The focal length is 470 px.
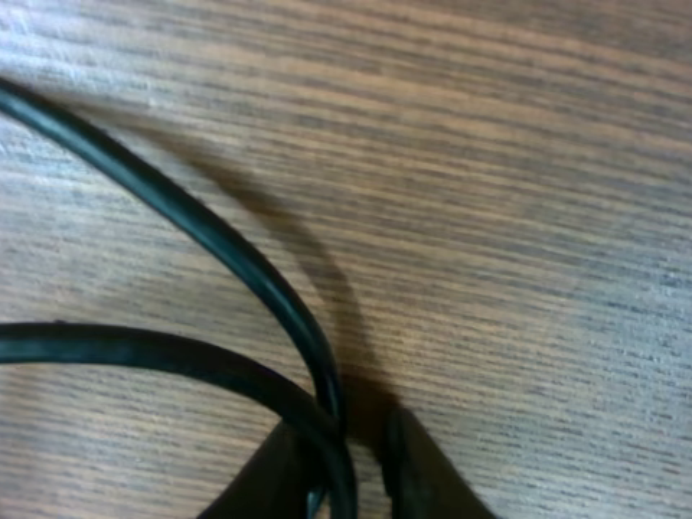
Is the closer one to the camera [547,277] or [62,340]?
[62,340]

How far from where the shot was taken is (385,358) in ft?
0.311

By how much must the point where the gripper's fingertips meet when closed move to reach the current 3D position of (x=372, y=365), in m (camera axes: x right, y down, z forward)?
(0.004, -0.013, 0.000)

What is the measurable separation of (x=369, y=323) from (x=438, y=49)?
5.3 cm

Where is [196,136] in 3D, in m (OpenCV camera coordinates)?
(-0.028, -0.023, 0.088)

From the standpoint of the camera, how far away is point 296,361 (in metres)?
0.096

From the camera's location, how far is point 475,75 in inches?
3.31

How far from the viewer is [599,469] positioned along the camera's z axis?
98 millimetres

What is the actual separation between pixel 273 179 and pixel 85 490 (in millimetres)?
80

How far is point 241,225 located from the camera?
0.091 meters

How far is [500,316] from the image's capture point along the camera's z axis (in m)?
0.092

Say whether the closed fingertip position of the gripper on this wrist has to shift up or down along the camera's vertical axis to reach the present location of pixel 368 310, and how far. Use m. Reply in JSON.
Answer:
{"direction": "up", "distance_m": 0.024}

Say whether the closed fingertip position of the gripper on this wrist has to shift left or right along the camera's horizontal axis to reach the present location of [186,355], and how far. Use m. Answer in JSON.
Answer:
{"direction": "left", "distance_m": 0.025}

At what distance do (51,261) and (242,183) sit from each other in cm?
4.2

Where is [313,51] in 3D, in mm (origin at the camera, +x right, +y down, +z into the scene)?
(-6, -38, 84)

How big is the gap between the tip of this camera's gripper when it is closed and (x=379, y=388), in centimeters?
1.0

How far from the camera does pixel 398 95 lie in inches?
3.35

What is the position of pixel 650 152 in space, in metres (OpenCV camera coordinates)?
(0.057, -0.020, 0.086)

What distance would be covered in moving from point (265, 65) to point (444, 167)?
0.038 meters

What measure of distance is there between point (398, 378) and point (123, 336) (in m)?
0.053

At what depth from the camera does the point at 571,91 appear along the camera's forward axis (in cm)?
8.4

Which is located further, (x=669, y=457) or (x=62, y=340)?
(x=669, y=457)

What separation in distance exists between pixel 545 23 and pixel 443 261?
4.6 cm

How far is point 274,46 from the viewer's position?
84mm
